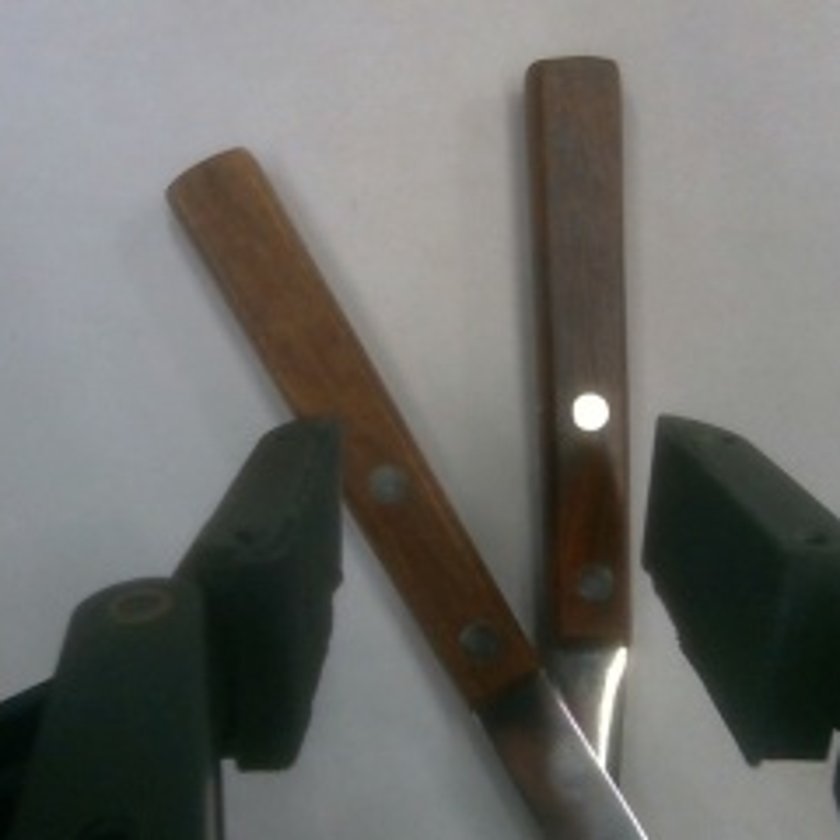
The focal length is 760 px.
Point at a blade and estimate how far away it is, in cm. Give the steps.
Pixel: (568, 792)
Endpoints: (524, 797), (593, 754)
Span in the image = sqrt((593 - 524)**2 + (797 - 754)**2) = 81 px
Real span ~ 1.2 cm
Depth = focal length * real span / span in the image = 760 * 1.2 / 81 = 11.3 cm
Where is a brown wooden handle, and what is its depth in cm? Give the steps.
Pixel: (572, 110)
Endpoints: (571, 61), (591, 642)
Span in the image = sqrt((591 - 571)**2 + (642 - 61)**2) = 581 px
Real span ~ 9.6 cm
Depth = focal length * real span / span in the image = 760 * 9.6 / 581 = 12.6 cm
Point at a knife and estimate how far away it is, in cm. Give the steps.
Pixel: (222, 201)
Endpoints: (364, 535), (439, 490)
Span in the image = sqrt((439 - 364)**2 + (535 - 490)**2) = 87 px
Real span ~ 1.4 cm
Depth = focal length * real span / span in the image = 760 * 1.4 / 87 = 12.2 cm
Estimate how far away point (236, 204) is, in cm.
12.3
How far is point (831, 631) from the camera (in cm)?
6.9
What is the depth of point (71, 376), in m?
0.129
